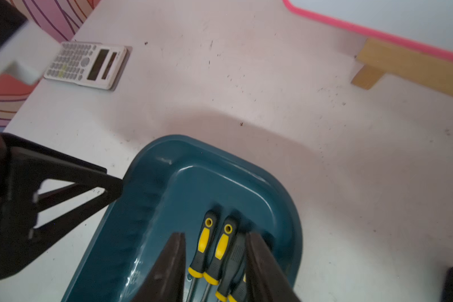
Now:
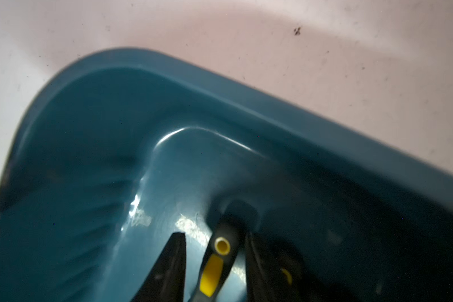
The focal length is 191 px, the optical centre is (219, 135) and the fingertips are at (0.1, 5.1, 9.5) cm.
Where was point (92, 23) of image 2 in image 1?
[145, 115]
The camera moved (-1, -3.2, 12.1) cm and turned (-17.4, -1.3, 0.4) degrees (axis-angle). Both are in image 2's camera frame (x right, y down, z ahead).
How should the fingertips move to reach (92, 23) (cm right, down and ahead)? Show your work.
Match in image 1: (145, 115)
Lens distortion: small
Without the rotation = (145, 115) rotated by (17.4, 1.3, -0.4) degrees = (144, 53)
Parallax in x = 144 - 92 = 52 px
Pixels from centre = 144 - 219 = -75 px
Depth = (focal length * move right - pixels from centre * move ahead) / parallax = (191 * (-1) - (-75) * 12.1) / 52 = (-191 - (-907.5)) / 52 = 716.5 / 52 = 13.8 cm
Right of the camera: about -9.2 cm
Down from the camera: about -7.6 cm
Offset = (right, down, depth) - fingertips = (-9.2, -7.6, 13.8) - (0.1, 5.1, 9.5) = (-9.3, -12.7, 4.3) cm
Is that point where the fingertips would close? no
